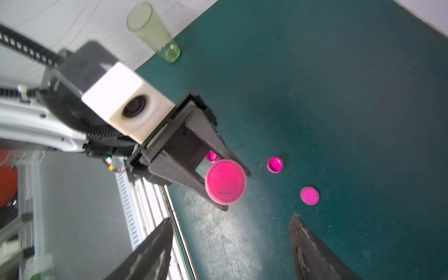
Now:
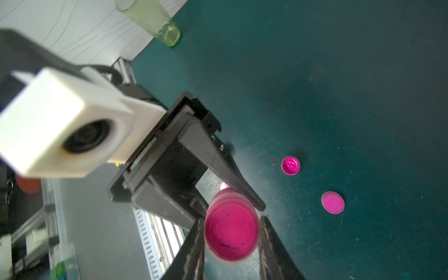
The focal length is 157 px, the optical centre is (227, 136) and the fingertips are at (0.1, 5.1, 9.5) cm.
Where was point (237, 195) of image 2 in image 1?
[230, 160]
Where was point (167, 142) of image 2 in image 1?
[176, 126]
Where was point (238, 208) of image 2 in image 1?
[230, 166]
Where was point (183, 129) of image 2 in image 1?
[189, 116]
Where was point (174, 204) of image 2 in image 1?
[183, 169]
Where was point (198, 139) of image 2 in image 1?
[201, 123]
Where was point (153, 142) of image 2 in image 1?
[165, 127]
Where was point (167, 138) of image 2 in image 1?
[176, 123]
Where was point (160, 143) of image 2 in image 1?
[171, 127]
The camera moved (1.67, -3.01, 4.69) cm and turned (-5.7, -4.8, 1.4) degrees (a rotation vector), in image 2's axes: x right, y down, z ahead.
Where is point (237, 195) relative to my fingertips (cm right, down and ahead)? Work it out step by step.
Same point in image 1: (230, 160)
Lens distortion: small
With the camera's turn undone = (230, 160) rotated by (5.7, 4.8, -1.4) degrees = (244, 144)
Disparity in y = 144 − 195 = -51 px
Pixels from centre = 144 − 136 = 8 px
Depth = (focal length × move down − pixels from centre × move ahead) ÷ disparity = (157 × (-3.01) − 8 × 4.69) ÷ (-51) = (-472.57 − 37.52) ÷ (-51) = -510.09 ÷ (-51) = 10.0 cm
Right of the camera ≈ 0.6 cm
Down from the camera ≈ 3.5 cm
From the fingertips = (right, down, depth) − fingertips = (0.6, 3.5, 10.0) − (0.1, 5.1, 9.5) = (0.5, -1.6, 0.5) cm
If I closed now, would that point be between the fingertips? maybe
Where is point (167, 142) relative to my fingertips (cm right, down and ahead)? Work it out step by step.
Same point in image 1: (176, 126)
Lens distortion: small
With the camera's turn undone = (176, 126) rotated by (5.7, 4.8, -1.4) degrees = (189, 112)
Disparity in y = 112 − 142 = -30 px
Pixels from centre = 112 − 136 = -24 px
Depth = (focal length × move down − pixels from centre × move ahead) ÷ disparity = (157 × (-3.01) − (-24) × 4.69) ÷ (-30) = (-472.57 − (-112.56)) ÷ (-30) = -360.01 ÷ (-30) = 12.0 cm
Right of the camera = (x − centre x) × depth ÷ focal length = (167 − 227) × 12.0 ÷ 157 = -4.6 cm
Down from the camera = (y − centre y) × depth ÷ focal length = (142 − 136) × 12.0 ÷ 157 = 0.5 cm
From the fingertips = (right, down, depth) − fingertips = (-4.6, 0.5, 12.0) − (0.1, 5.1, 9.5) = (-4.7, -4.6, 2.5) cm
If I closed now, would that point be between the fingertips? no
